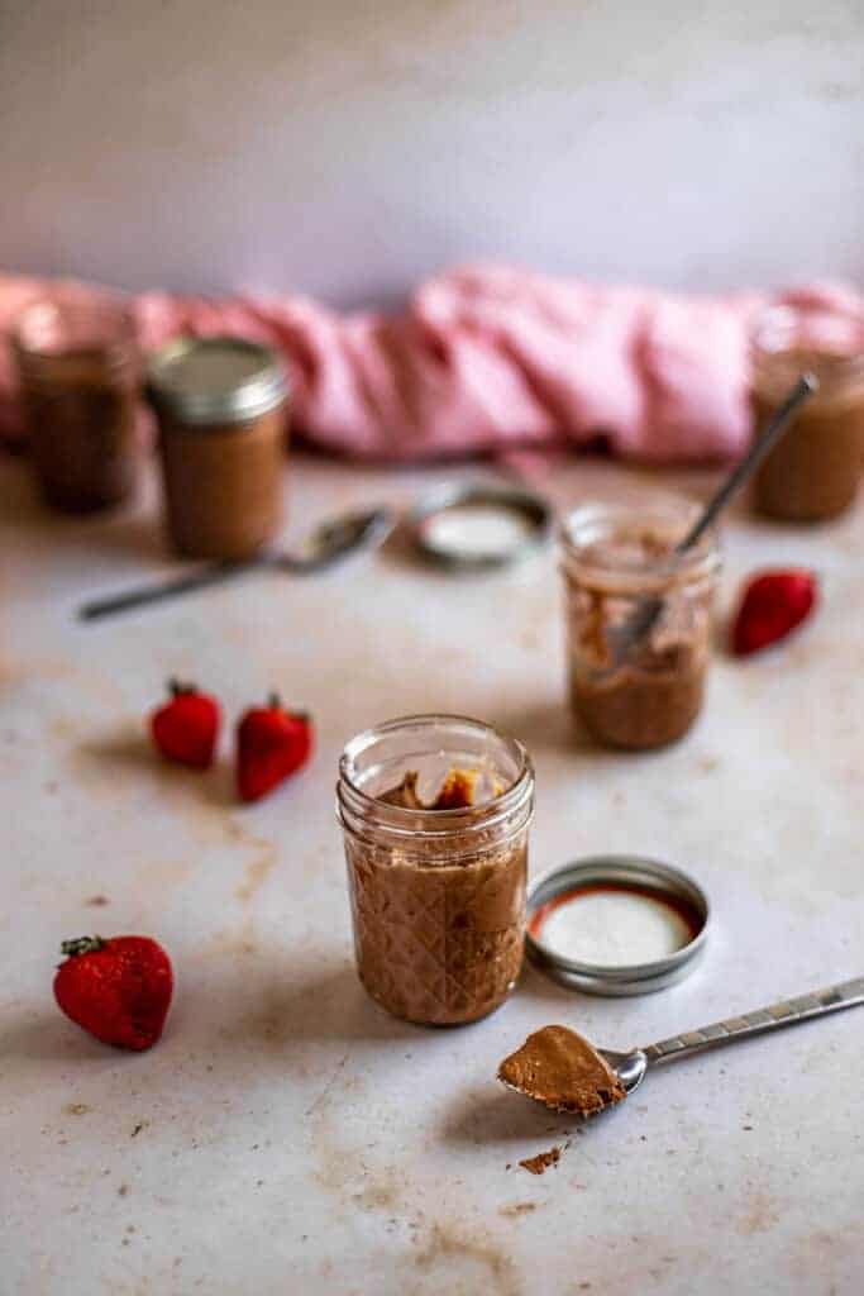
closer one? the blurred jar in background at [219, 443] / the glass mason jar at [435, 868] The glass mason jar
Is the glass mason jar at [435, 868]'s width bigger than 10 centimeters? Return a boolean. False
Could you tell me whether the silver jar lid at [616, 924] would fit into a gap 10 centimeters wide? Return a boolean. True
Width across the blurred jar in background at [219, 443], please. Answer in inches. 2.4 inches
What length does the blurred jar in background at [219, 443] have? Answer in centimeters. 10.8 centimeters
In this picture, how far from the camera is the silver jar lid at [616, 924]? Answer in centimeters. 100.4 centimeters
